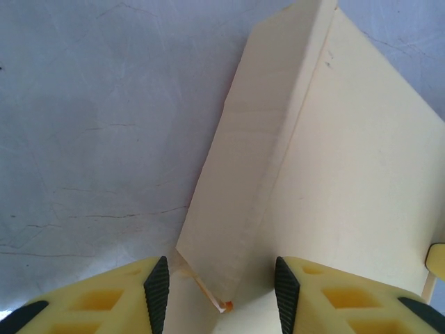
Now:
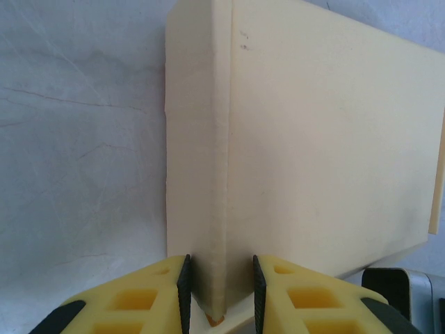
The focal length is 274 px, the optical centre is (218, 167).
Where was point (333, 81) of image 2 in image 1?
out of view
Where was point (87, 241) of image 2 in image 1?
[115, 108]
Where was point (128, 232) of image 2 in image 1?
[155, 105]
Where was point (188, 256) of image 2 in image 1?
on the gripper
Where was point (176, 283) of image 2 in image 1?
on the gripper
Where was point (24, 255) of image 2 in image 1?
[54, 115]
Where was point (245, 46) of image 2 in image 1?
moved
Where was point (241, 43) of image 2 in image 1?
moved
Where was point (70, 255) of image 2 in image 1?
[99, 121]
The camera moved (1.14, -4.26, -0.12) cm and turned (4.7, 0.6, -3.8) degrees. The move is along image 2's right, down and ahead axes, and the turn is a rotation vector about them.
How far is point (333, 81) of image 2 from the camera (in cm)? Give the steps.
Same point in image 1: out of view, so can't triangulate
Depth ≈ 9.9 cm
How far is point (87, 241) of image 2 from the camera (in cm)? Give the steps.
Same point in image 1: (115, 108)
Lens distortion: small
Without the rotation = (115, 108) rotated by (-4.7, -0.6, 3.8) degrees = (117, 124)
Shift in y = 124 - 241 = -117 px
Pixels from centre = 124 - 167 = -43 px
Depth = (focal length · move down - pixels from centre · move ahead) / shift = (274 · (-4.26) - (-43) · (-0.12)) / (-117) = (-1167.24 - 5.16) / (-117) = -1172.4 / (-117) = 10.0 cm
